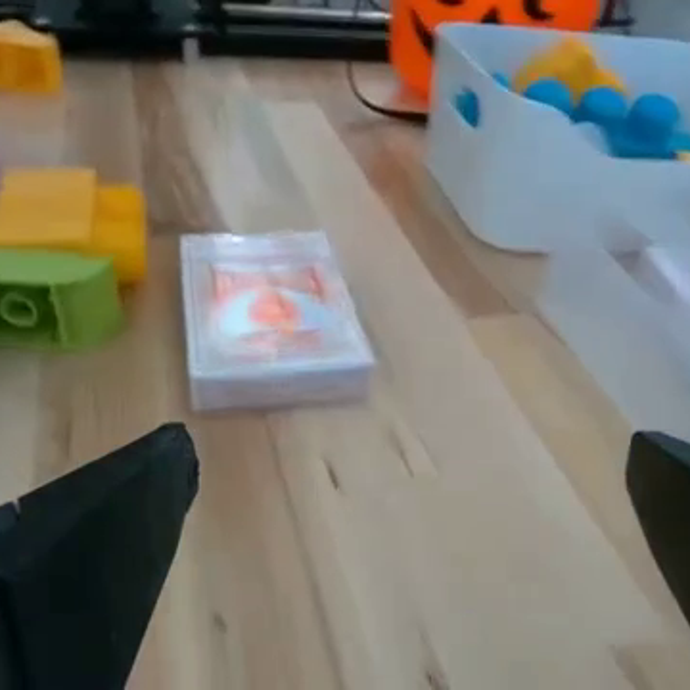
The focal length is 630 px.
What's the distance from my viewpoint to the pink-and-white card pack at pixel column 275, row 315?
Close to 241mm.
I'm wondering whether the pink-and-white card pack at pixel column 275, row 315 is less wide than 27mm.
no
